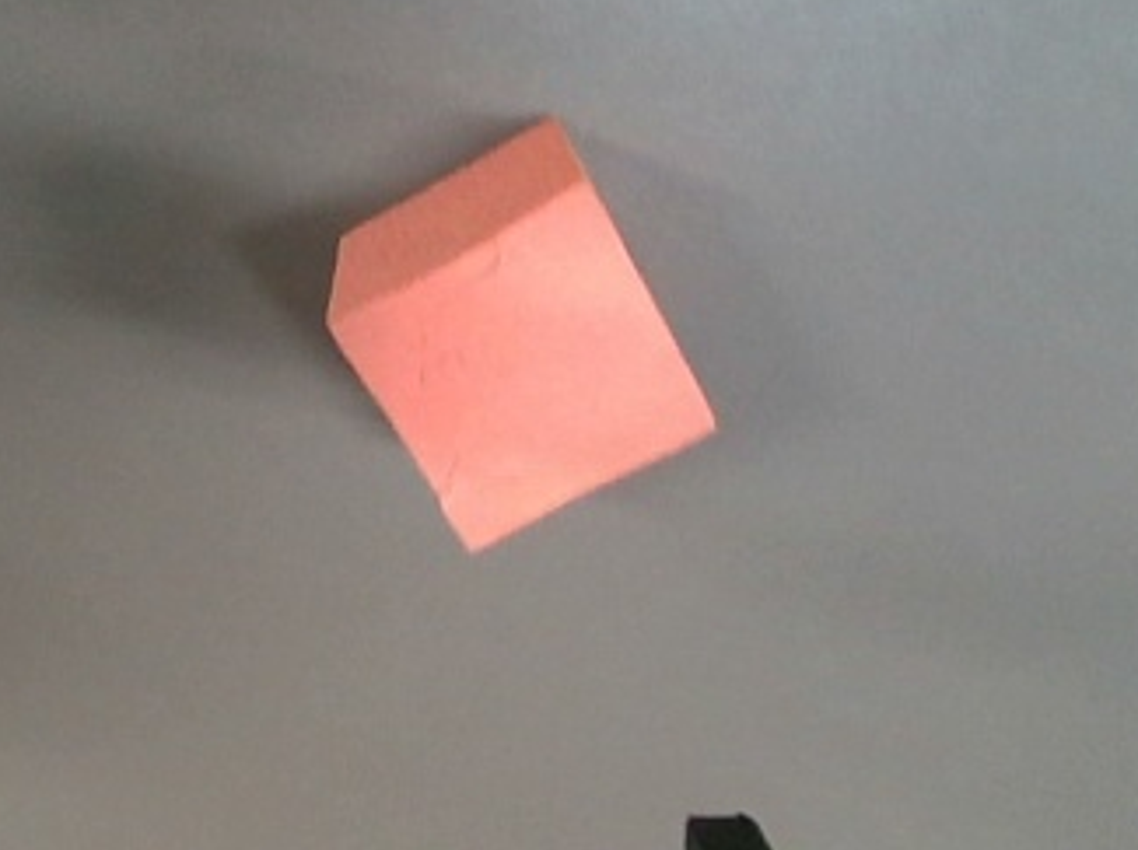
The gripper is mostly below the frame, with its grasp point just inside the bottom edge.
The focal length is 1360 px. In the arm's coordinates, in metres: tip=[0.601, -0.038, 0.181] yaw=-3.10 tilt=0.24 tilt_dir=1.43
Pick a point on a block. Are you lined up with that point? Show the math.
Block: at (516, 337)
Going straight down, the gripper lands at: (360, 339)
Offset right in the image: about 0.034 m
Offset up in the image: about 0.021 m
Image right, in the arm's axes = (cos(yaw), sin(yaw)) = (cos(-3.10), sin(-3.10)) = (-0.999, -0.042)
Image up, in the arm's axes = (-sin(yaw), cos(yaw)) = (0.042, -0.999)
Move = offset right * image right + offset up * image up = 0.034 * (-0.999, -0.042) + 0.021 * (0.042, -0.999) = (-0.033, -0.022) m
Target = tip + move = (0.601, -0.038) + (-0.033, -0.022) = (0.568, -0.060) m
Distance to move = sqrt((-0.033)^2 + (-0.022)^2) = 0.040 m
Lined up (within 0.02 m)? 0.040 >= 0.02, so no
